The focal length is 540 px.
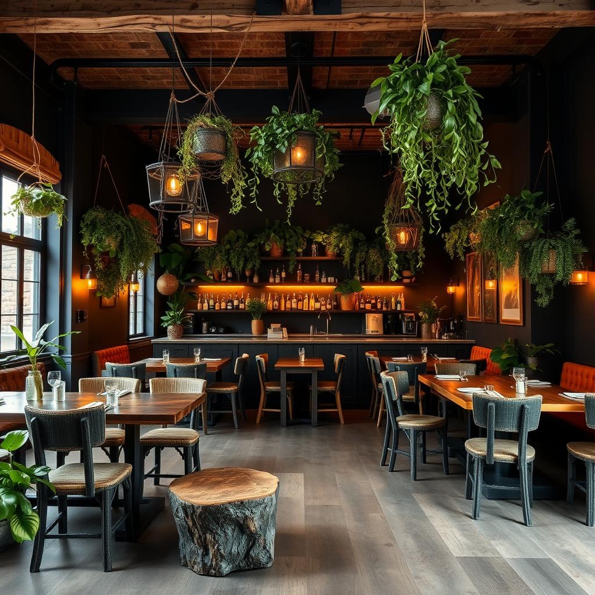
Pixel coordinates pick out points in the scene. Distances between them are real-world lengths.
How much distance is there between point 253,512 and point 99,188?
19.1 feet

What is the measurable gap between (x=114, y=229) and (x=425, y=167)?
4.44 meters

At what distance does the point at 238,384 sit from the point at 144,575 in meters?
4.18

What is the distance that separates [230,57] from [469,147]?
4281 millimetres

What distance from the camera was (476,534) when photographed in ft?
12.0

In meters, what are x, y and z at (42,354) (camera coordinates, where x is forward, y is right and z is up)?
(6.47, -3.05, -0.68)

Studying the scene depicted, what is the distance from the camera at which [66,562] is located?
128 inches

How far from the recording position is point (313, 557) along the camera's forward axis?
330cm

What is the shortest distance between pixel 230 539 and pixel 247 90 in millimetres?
5628

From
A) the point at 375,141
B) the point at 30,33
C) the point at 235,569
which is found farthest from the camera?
the point at 375,141

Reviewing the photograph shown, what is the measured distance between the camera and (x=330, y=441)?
630cm

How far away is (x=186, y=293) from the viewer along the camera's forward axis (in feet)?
32.4

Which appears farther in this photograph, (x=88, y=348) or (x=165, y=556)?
(x=88, y=348)

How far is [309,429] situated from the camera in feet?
22.8

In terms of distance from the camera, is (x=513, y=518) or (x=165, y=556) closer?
(x=165, y=556)

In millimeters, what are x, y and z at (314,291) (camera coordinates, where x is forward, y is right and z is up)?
(9992, 316, 113)

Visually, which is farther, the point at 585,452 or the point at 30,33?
the point at 30,33

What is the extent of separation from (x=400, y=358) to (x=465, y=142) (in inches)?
201

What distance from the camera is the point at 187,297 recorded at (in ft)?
32.7

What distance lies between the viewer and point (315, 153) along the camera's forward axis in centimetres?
374

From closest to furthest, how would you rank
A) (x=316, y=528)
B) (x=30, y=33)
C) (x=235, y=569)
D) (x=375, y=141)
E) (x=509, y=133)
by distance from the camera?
(x=235, y=569)
(x=316, y=528)
(x=30, y=33)
(x=509, y=133)
(x=375, y=141)

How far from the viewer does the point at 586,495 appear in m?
4.06

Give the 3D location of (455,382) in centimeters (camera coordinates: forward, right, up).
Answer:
(520, 152, -81)
